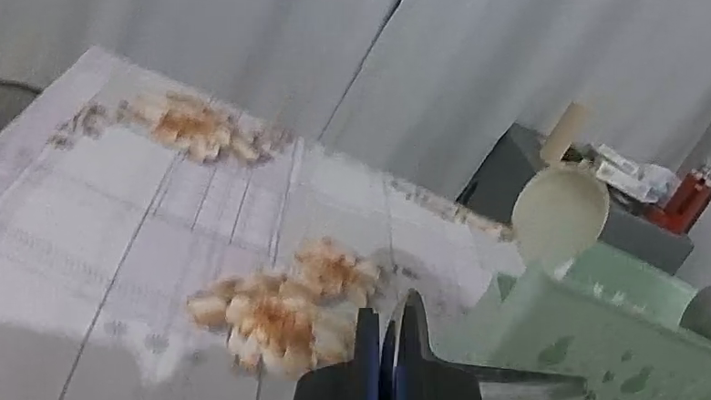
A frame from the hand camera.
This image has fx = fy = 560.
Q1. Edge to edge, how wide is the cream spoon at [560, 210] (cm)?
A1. 6.3 centimetres

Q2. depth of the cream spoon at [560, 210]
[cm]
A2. 31.0 centimetres

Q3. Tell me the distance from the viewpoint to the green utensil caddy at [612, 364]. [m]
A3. 0.270 metres

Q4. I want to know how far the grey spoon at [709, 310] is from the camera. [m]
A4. 0.276 metres

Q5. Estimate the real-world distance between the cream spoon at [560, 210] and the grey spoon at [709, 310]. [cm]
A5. 10.7 centimetres

